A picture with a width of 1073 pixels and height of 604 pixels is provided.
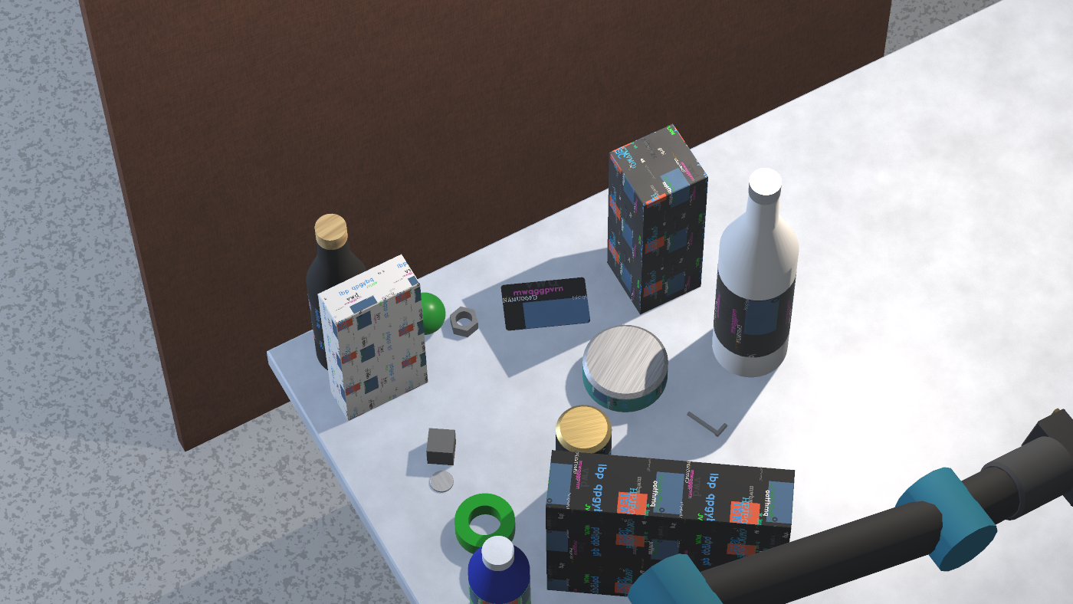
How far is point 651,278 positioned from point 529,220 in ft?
2.865

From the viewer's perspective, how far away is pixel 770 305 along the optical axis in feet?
9.954

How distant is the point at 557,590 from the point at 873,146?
60.9 centimetres

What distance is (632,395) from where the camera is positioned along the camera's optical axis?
10.183ft

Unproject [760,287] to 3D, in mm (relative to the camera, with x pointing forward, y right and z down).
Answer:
(3002, 213, -14)

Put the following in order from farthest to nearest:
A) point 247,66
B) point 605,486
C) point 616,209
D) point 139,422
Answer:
point 139,422 → point 247,66 → point 616,209 → point 605,486

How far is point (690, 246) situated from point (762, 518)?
0.359 meters

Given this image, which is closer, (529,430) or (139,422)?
(529,430)

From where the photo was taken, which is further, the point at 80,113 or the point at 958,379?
the point at 80,113

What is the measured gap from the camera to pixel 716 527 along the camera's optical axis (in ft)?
9.462

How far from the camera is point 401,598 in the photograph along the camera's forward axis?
3.906 meters

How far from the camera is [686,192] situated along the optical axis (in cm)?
303.2

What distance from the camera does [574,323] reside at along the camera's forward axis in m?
3.184

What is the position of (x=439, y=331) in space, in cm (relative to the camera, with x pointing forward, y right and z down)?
(318.2, -9.8, 3.0)

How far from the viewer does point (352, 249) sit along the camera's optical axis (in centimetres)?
383.4

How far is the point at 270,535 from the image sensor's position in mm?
3952

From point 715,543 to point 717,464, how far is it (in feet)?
0.242

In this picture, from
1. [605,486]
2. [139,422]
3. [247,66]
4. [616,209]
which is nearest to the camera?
[605,486]

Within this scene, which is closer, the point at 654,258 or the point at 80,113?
the point at 654,258

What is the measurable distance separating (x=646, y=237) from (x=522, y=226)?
37.19 inches

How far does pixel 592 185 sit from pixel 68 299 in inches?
27.92

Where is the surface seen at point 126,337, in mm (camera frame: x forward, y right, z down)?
(4101, -533, 46)

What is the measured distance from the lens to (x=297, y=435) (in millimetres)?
4024
